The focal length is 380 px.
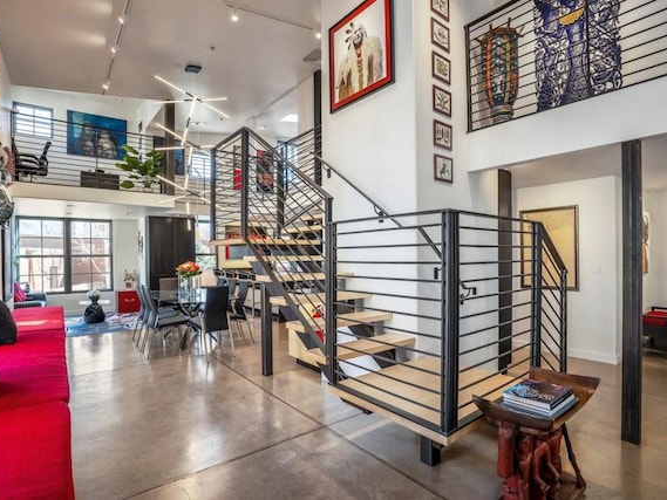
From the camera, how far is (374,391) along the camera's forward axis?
8.36 ft

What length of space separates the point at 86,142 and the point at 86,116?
2.20 feet

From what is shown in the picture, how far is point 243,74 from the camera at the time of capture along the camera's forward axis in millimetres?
6244

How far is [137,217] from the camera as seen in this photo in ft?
32.9

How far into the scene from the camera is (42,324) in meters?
4.26

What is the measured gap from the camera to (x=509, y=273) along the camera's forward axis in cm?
427

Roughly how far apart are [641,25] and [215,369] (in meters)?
5.90

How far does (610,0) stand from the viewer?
3334 mm

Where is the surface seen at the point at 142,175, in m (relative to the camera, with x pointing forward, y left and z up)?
(7.80, 3.85, 1.51)

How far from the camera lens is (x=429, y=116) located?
348cm

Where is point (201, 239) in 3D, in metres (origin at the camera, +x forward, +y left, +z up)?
(10.91, 3.74, 0.30)

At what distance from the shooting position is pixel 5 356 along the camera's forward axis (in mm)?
3067

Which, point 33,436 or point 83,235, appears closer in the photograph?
point 33,436

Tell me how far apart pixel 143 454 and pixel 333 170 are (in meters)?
2.94

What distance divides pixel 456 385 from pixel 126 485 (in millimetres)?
2078

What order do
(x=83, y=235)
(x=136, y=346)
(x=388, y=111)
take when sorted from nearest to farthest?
(x=388, y=111) → (x=136, y=346) → (x=83, y=235)

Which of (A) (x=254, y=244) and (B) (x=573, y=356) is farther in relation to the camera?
(B) (x=573, y=356)

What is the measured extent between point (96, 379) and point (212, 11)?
14.6 ft

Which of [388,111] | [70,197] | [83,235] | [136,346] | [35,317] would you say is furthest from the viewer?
[83,235]

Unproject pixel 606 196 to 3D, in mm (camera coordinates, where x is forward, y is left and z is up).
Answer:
(4675, -3362, 664)

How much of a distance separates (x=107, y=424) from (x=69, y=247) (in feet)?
27.7

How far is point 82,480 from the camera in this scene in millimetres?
2421

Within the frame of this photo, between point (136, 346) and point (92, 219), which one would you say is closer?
point (136, 346)
